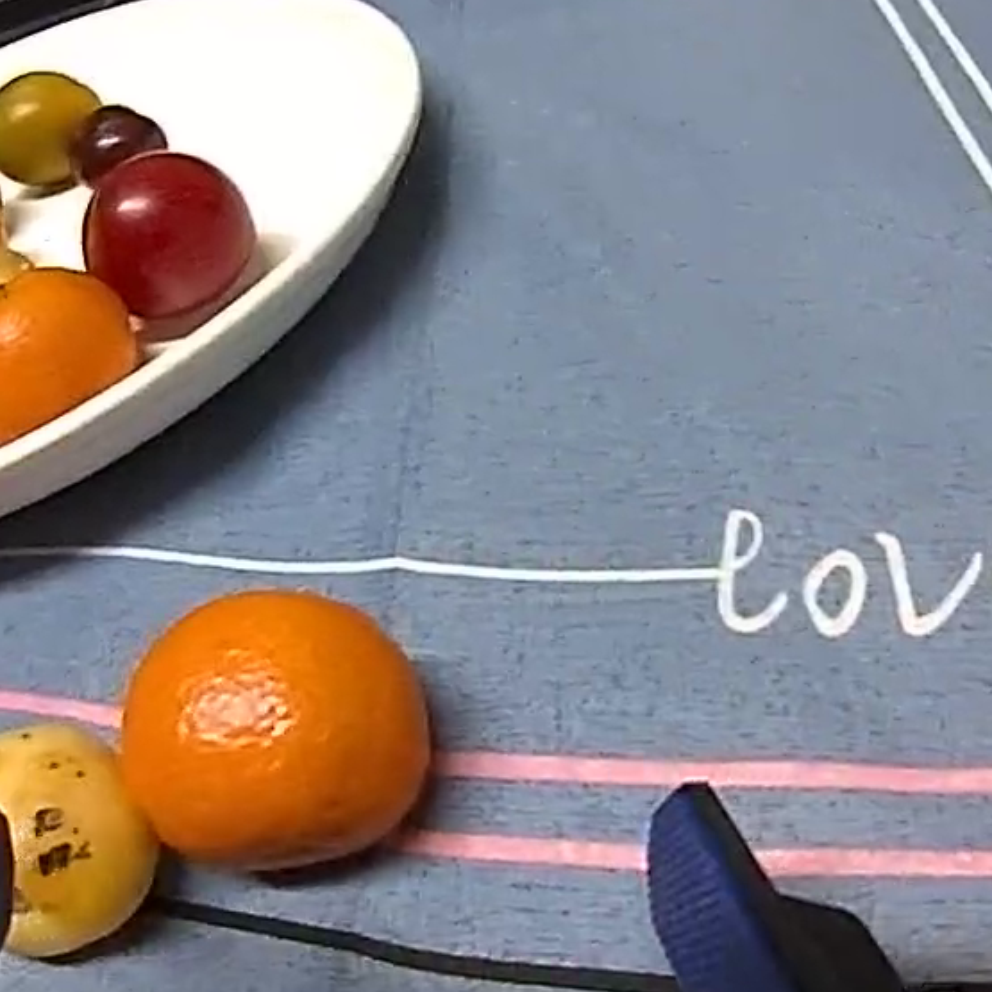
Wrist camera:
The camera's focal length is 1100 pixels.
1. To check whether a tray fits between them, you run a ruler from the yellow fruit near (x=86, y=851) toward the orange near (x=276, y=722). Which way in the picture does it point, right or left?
Right.
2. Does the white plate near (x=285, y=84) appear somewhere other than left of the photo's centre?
No.
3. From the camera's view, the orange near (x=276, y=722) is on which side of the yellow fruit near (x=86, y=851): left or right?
Right.
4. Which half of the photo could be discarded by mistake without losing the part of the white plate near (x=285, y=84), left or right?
Right.
